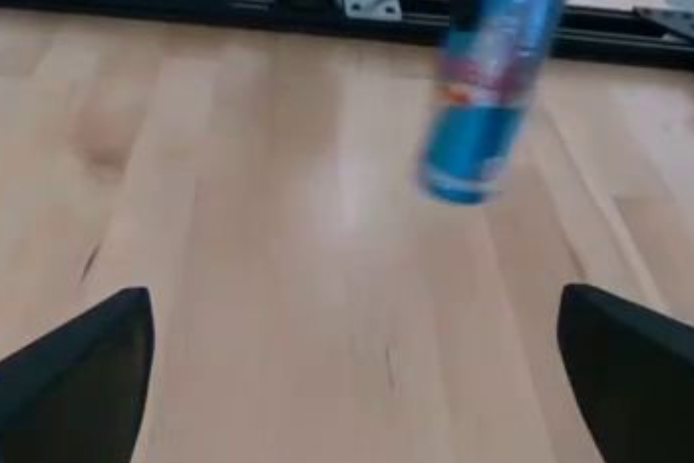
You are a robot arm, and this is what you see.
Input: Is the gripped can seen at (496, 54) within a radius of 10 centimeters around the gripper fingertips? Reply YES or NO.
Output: NO
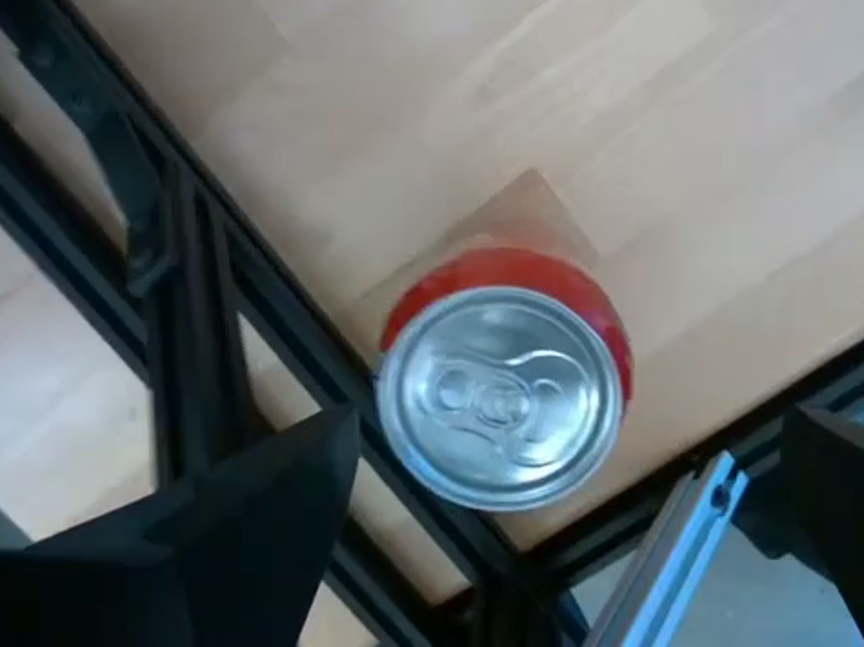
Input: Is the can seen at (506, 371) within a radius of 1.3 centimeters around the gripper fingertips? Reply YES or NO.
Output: NO
